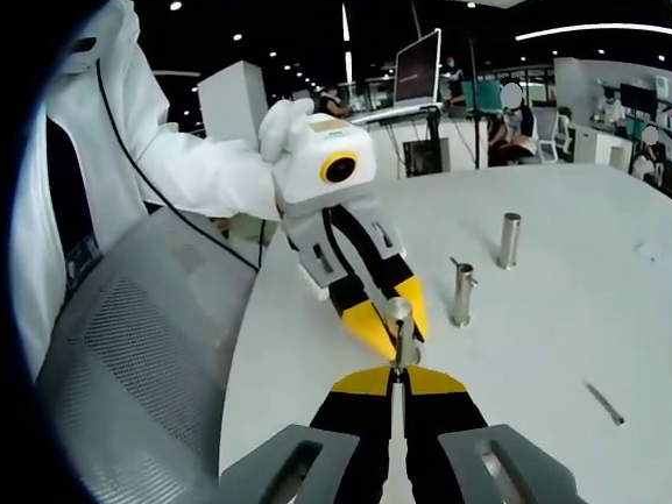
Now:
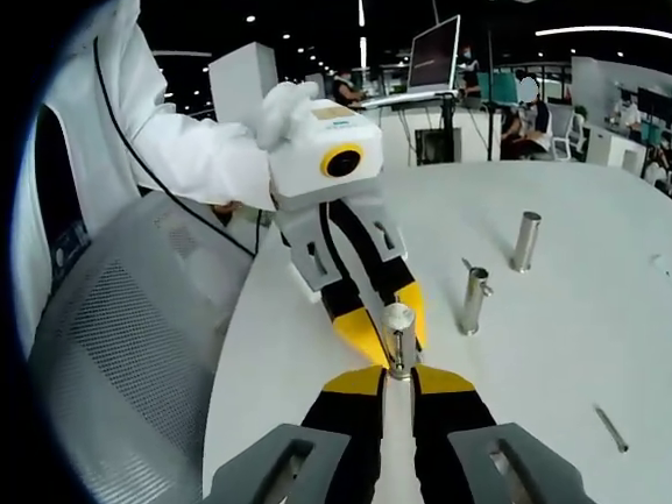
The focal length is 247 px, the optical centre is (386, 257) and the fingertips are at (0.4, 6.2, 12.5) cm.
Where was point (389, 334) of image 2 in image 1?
[393, 323]
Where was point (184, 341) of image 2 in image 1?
[196, 351]
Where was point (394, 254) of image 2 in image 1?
[392, 252]
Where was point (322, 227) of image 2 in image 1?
[325, 229]
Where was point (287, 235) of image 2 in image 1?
[293, 239]
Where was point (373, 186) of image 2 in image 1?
[369, 191]
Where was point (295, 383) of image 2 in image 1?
[304, 382]
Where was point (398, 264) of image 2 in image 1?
[397, 261]
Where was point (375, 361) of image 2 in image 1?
[383, 351]
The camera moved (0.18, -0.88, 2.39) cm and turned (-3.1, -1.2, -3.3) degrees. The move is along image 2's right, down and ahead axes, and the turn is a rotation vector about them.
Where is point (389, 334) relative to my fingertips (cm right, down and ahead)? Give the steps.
Same point in image 1: (393, 323)
Lens distortion: small
With the camera's turn undone = (393, 323) rotated by (3.1, 1.2, 3.3) degrees = (395, 309)
Disparity in y = 309 − 334 = -25 px
Pixels from centre = 309 − 257 = 52 px
Depth = (focal length × move down − pixels from centre × move ahead) ÷ disparity = (247 × (-0.88) − 52 × 2.39) ÷ (-25) = (-217.36 − 124.28) ÷ (-25) = -341.64 ÷ (-25) = 13.7 cm
Right of the camera ≈ 0.2 cm
Down from the camera ≈ 4.4 cm
From the fingertips = (right, down, depth) − fingertips = (0.2, 4.4, 13.7) − (0.4, 6.2, 12.5) = (-0.2, -1.8, 1.2) cm
Would closing now pinch that exact spot? no
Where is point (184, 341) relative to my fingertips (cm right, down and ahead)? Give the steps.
Same point in image 1: (196, 351)
Lens distortion: too large to triangulate
Depth by eye ≈ 17.8 cm
Right of the camera ≈ -20.6 cm
Down from the camera ≈ 8.6 cm
From the fingertips = (right, down, depth) − fingertips = (-20.6, 8.6, 17.8) − (0.4, 6.2, 12.5) = (-21.0, 2.4, 5.3) cm
Would closing now pinch that exact spot? no
